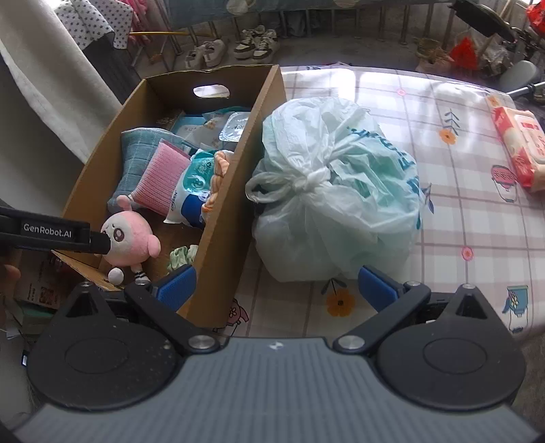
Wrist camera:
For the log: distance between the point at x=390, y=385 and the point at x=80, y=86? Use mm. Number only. 1037
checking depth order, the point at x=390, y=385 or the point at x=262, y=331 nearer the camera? point at x=390, y=385
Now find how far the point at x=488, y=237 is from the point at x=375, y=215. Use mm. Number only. 248
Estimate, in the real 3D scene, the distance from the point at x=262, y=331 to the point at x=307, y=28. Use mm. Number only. 1526
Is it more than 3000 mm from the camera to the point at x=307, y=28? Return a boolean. false
